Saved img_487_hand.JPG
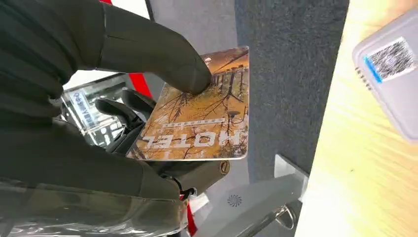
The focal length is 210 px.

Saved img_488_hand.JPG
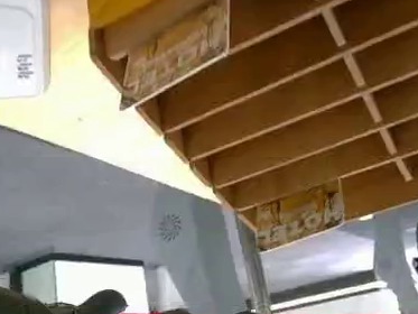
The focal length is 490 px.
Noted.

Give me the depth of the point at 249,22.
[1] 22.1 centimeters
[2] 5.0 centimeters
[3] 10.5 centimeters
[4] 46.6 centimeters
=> 1
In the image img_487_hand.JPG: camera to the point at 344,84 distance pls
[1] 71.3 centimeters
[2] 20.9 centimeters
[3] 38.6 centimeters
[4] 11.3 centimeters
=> 2
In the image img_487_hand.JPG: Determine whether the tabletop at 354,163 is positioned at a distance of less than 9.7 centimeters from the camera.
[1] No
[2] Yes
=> 1
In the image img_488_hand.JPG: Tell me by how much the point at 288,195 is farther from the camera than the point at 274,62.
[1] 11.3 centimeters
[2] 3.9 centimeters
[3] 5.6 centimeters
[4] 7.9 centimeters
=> 3
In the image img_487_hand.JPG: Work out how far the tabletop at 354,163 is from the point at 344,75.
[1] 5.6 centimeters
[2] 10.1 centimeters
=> 2
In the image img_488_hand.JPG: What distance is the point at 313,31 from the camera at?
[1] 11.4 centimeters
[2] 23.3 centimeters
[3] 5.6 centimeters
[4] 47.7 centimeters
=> 2
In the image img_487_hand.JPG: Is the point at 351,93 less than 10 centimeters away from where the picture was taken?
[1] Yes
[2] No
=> 2
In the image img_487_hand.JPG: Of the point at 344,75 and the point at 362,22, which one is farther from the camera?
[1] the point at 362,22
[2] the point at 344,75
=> 2
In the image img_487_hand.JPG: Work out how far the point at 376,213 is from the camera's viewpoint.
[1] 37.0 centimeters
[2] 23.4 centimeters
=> 2
